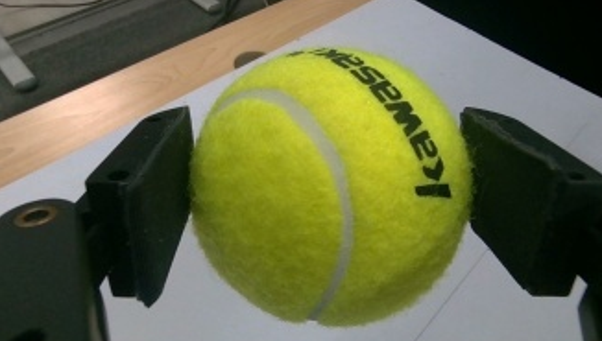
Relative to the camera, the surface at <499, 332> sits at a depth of 27.9 cm.
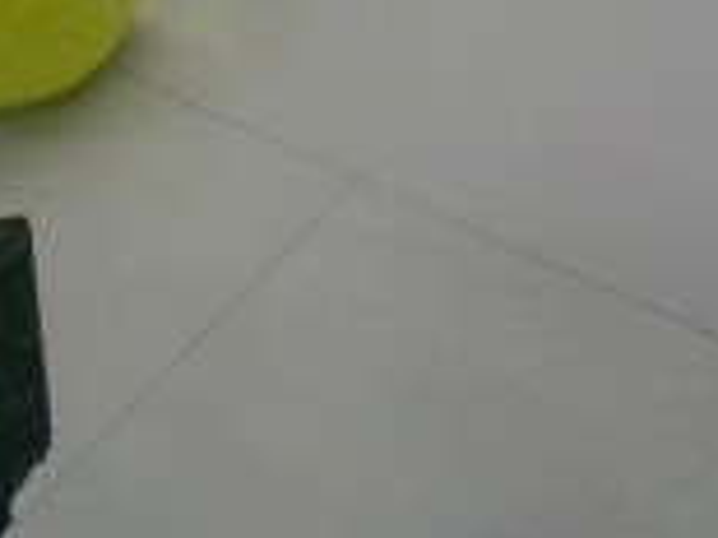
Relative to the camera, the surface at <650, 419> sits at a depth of 15.9 cm.
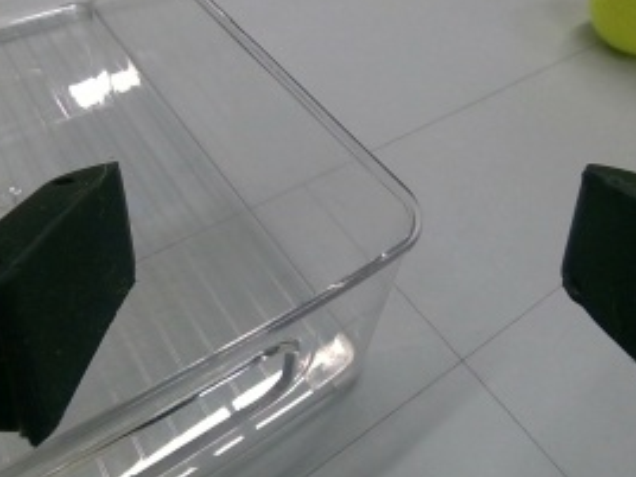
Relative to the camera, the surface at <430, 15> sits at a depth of 29.4 cm.
